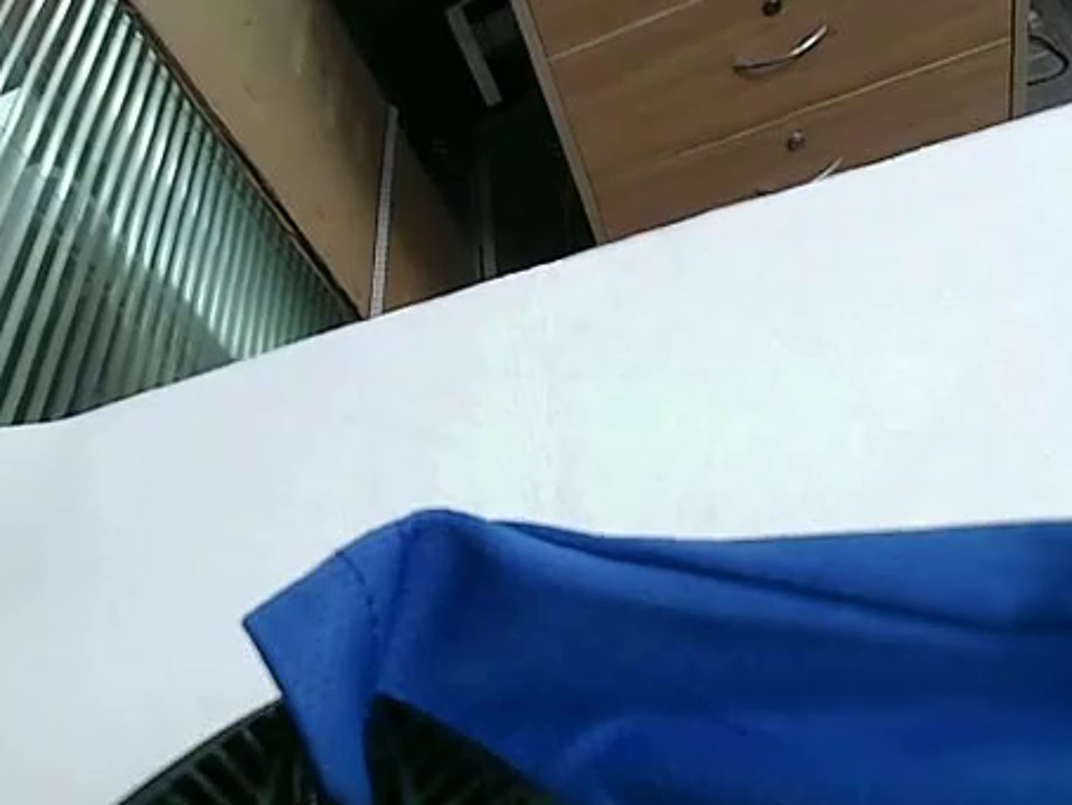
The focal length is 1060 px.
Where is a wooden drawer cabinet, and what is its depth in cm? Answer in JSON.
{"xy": [789, 79], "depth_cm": 119.7}
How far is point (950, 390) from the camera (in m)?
0.44
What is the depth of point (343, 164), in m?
1.55
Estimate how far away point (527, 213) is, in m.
1.83
